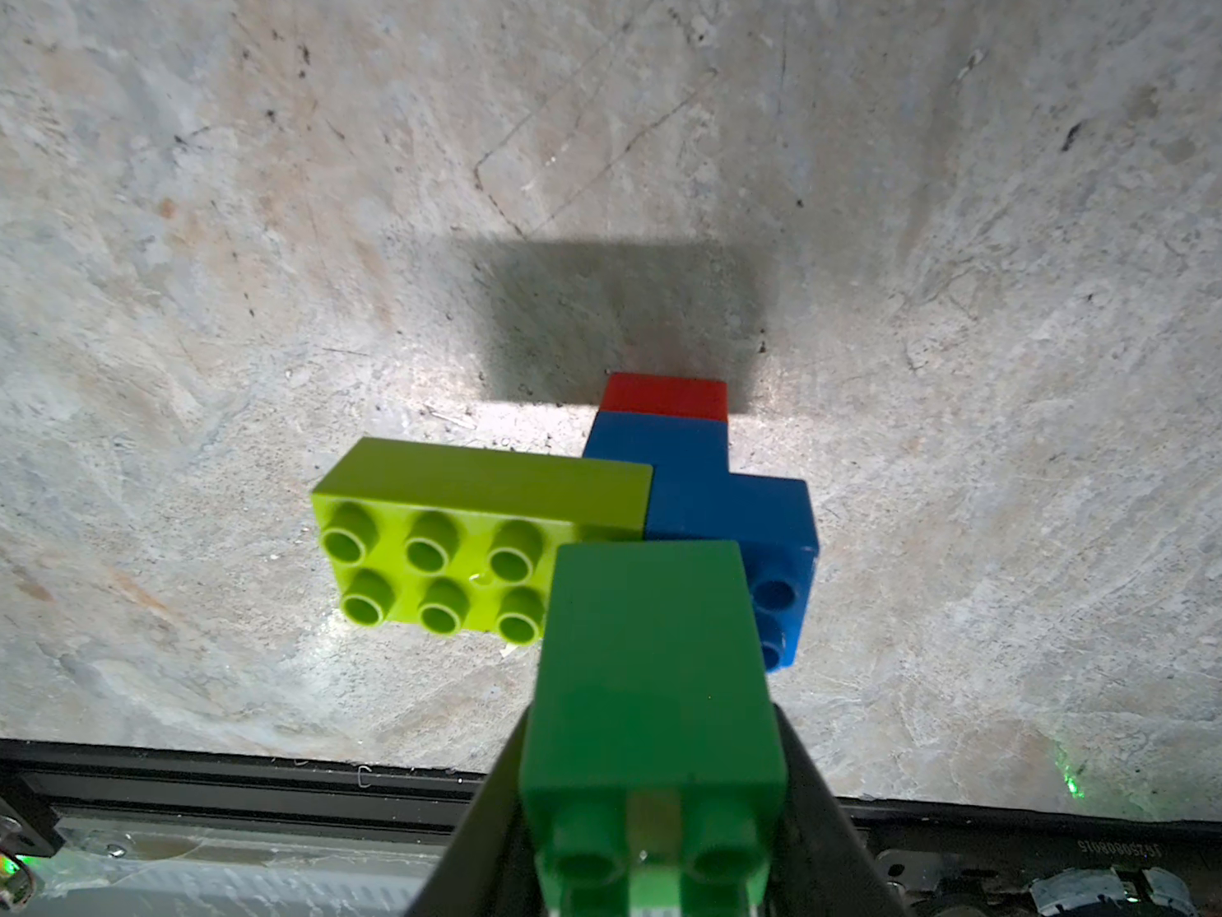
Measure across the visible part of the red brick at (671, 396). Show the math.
Actual size ≈ 3.1 cm
Edge pixels: (605, 390), (727, 402)
Size in pixels = sqrt((727 - 605)^2 + (402 - 390)^2) = 123 px
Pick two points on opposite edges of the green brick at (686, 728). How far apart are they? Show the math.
Actual size ≈ 3.1 cm
Edge pixels: (526, 728), (778, 728)
Size in pixels = 778 - 526 = 252 px
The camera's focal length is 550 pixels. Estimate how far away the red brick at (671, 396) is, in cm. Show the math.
Depth = focal length * actual size / size in pixels = 550 * 3.1 / 123 = 13.9 cm
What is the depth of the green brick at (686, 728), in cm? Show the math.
Depth = focal length * actual size / size in pixels = 550 * 3.1 / 252 = 6.8 cm
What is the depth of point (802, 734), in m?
0.222
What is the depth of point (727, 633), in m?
0.078
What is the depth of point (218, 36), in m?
0.117
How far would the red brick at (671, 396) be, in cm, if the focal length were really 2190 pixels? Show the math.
Depth = focal length * actual size / size in pixels = 2190 * 3.1 / 123 = 55.2 cm
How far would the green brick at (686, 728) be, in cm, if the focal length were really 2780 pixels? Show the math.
Depth = focal length * actual size / size in pixels = 2780 * 3.1 / 252 = 34.2 cm
